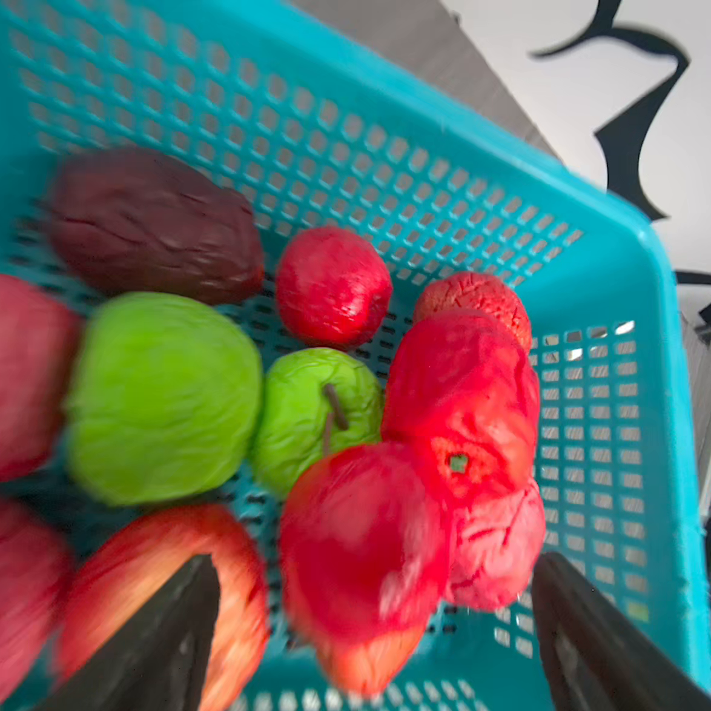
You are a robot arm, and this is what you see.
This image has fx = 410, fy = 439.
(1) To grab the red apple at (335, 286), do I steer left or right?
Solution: left
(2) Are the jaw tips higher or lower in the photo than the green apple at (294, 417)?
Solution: lower
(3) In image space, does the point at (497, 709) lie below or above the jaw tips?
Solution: below
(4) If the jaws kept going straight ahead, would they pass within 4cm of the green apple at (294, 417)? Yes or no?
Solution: yes
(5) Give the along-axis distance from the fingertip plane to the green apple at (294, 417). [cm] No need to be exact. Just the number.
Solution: 7
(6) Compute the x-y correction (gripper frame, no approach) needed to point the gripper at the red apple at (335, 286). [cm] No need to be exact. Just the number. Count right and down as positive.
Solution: -1, -3
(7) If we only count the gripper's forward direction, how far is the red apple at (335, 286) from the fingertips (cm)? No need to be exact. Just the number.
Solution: 10
